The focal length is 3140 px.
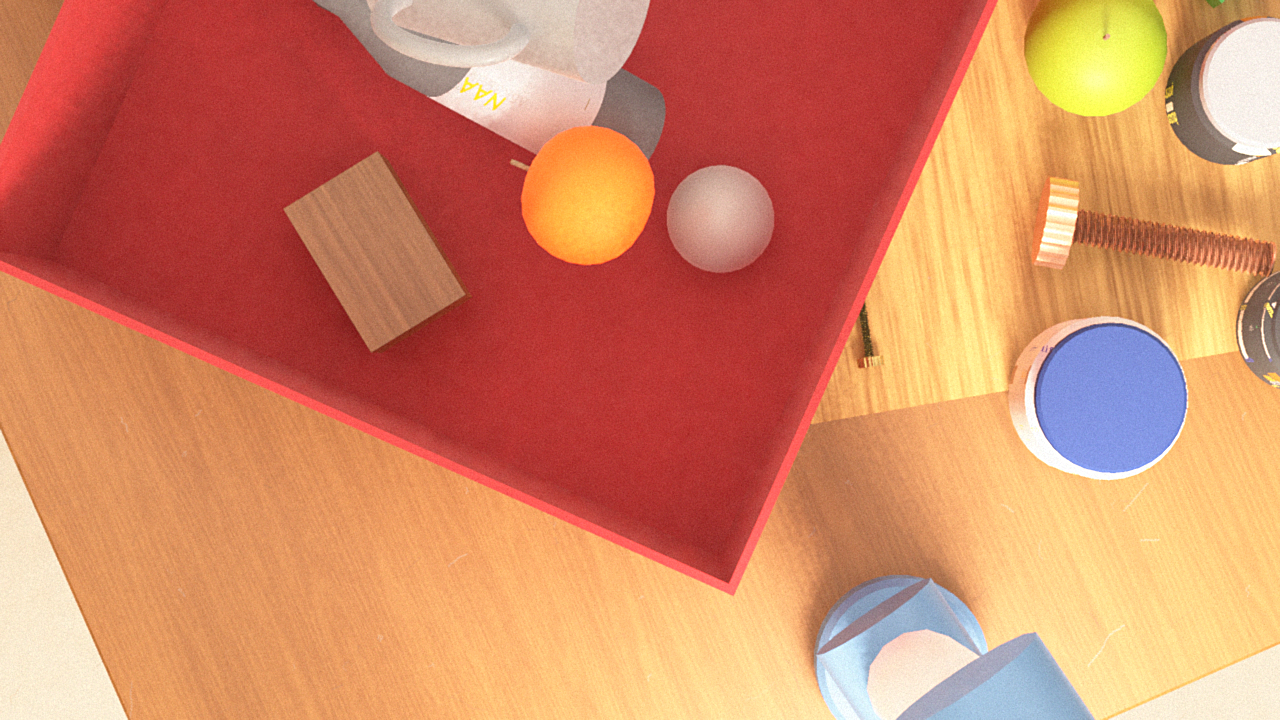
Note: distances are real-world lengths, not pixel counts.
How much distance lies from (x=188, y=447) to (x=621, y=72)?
12.39 inches

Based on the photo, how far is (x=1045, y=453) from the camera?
1.621 m

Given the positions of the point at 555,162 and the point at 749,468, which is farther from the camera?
the point at 749,468

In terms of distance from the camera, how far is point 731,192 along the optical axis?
163.7 cm

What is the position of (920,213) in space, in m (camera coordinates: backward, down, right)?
(-1.692, -0.079, 0.151)

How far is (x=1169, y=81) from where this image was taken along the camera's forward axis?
1.678 meters

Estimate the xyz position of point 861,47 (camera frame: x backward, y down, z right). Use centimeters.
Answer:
(-169.0, -16.8, 11.9)

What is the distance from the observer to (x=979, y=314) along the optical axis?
1692 mm

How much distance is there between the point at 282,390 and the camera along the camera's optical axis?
1472mm

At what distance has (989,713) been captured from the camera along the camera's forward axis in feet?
3.869

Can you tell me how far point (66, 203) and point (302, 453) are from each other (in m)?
0.183

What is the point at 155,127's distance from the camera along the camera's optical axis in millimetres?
1690

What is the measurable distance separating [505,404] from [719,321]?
123 mm

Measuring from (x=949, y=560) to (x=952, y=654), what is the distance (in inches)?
11.19

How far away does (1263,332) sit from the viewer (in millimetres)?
1611
